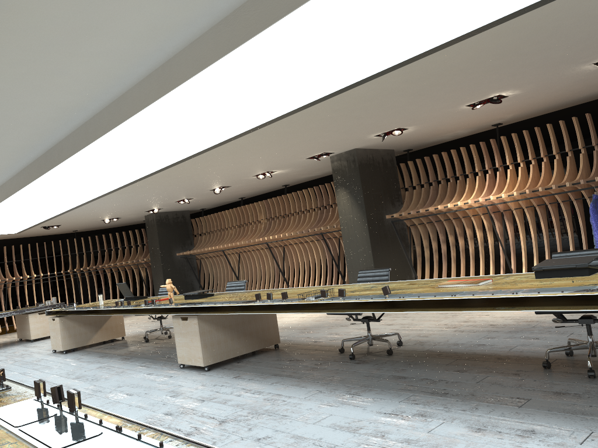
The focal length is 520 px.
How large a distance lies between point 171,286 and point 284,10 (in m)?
4.87

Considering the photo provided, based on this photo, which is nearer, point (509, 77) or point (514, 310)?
point (514, 310)

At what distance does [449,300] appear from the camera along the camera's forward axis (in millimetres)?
3823

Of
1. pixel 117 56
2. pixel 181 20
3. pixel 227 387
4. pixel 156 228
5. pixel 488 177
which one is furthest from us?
pixel 156 228

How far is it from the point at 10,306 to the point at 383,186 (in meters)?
11.9

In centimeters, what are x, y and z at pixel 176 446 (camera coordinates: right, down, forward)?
(-32, 61, 137)

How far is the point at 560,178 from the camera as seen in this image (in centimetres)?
781

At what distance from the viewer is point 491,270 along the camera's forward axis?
8605mm

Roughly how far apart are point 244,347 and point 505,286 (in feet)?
11.5

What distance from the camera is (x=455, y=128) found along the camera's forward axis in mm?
8507

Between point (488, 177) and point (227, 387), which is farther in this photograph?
point (488, 177)

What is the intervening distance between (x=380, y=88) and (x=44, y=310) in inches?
398

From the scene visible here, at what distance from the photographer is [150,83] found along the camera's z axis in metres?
4.15

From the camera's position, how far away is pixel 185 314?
227 inches

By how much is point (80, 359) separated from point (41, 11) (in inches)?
250

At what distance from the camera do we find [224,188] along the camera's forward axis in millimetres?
11546

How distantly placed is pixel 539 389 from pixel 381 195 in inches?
234

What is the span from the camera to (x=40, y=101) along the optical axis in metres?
4.41

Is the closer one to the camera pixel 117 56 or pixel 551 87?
pixel 117 56

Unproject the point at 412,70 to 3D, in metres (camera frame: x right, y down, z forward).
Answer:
(1.12, -1.43, 5.10)

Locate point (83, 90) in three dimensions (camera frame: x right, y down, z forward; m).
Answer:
(-1.79, -1.04, 4.31)

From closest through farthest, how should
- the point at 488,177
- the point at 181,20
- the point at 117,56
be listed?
the point at 181,20, the point at 117,56, the point at 488,177

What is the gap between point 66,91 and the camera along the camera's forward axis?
428 centimetres
